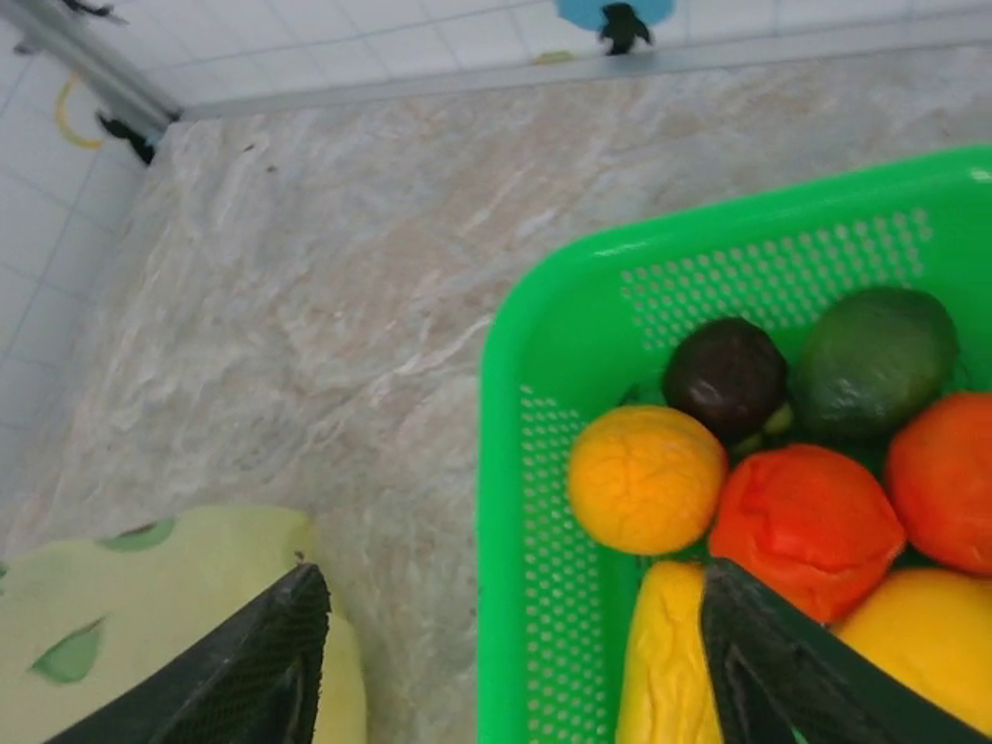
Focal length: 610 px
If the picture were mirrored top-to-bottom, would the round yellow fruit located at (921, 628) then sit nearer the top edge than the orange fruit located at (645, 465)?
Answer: yes
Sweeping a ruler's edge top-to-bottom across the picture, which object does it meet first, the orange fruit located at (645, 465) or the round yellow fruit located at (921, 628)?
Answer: the orange fruit
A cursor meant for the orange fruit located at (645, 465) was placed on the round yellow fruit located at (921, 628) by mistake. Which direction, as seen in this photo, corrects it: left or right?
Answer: left
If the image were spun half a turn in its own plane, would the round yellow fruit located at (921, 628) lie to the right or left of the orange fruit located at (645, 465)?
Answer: left
